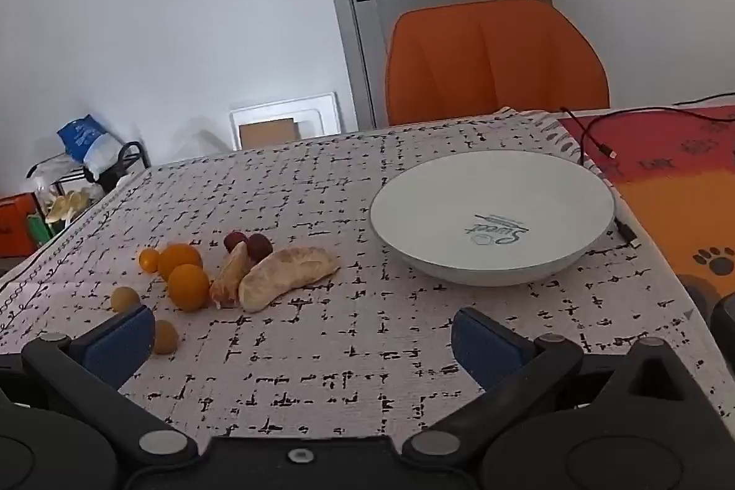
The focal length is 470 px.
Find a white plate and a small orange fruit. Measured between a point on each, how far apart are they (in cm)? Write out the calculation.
White plate: pixel (489, 218), depth ≈ 39.2 cm
Small orange fruit: pixel (189, 282), depth ≈ 36.2 cm
Offset in the image plane ≈ 26.4 cm
Depth offset = 39.2 - 36.2 = 3.0 cm
Distance = sqrt(offset in the image plane^2 + depth offset^2) = sqrt(26.4^2 + 3.0^2) = 26.6 cm
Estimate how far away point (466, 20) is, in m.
0.88
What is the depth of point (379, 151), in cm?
59.9
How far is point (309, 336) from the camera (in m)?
0.32
